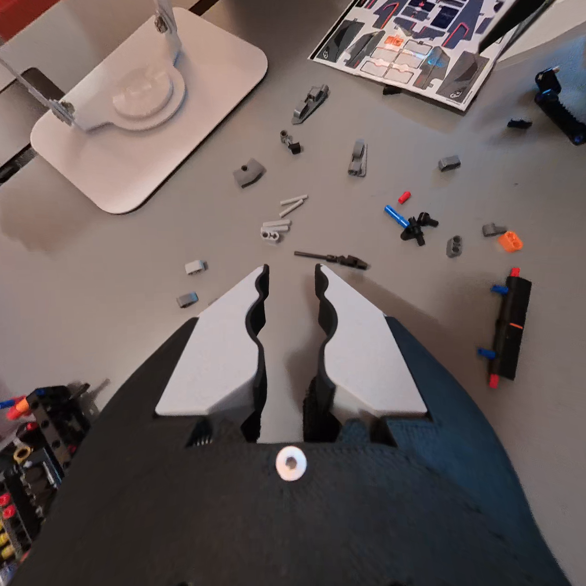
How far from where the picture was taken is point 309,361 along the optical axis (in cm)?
18.5

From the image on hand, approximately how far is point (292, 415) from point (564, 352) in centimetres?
19.4

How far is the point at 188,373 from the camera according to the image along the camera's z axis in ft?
0.237

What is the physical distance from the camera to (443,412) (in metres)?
0.062

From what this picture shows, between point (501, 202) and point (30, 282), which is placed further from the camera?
point (30, 282)

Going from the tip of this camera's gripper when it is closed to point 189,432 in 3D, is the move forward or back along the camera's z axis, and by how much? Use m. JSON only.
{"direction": "back", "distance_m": 0.094}

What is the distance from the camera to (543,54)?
0.733 ft

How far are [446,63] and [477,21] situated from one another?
6.3cm

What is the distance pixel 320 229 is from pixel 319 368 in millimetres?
154

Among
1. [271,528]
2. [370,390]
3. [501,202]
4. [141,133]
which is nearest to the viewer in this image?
[271,528]

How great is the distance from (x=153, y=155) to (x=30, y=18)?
1.919 m

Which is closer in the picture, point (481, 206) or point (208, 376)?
point (208, 376)

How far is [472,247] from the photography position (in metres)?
0.192

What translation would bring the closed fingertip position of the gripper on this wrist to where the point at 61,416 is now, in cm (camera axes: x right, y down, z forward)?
(-16.8, 10.5, 2.6)

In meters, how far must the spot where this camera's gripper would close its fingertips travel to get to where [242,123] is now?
0.182

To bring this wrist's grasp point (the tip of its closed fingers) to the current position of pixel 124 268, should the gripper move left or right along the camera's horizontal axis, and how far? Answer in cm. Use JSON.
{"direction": "left", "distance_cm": 14.9}

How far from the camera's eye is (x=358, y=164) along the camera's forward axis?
21.0 centimetres

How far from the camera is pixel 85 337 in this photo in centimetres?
20.6

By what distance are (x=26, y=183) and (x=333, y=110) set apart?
315 mm

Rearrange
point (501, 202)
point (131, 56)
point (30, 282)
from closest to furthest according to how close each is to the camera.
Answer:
point (501, 202), point (30, 282), point (131, 56)

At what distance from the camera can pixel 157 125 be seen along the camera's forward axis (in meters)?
0.244

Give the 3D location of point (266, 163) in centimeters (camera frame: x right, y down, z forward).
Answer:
(-2.4, -12.0, 22.8)

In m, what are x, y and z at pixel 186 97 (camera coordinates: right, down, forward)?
(-0.108, -0.199, 0.250)

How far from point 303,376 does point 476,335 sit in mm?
129

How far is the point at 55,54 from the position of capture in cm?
28.8

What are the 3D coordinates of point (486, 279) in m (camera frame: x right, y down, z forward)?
(0.146, -0.010, 0.186)

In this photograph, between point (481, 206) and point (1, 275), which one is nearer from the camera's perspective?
point (481, 206)
